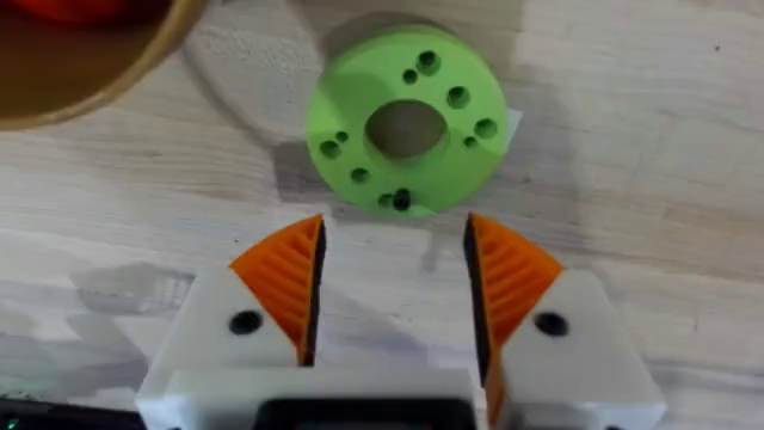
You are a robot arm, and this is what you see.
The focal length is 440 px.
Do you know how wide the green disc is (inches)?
3.4 inches
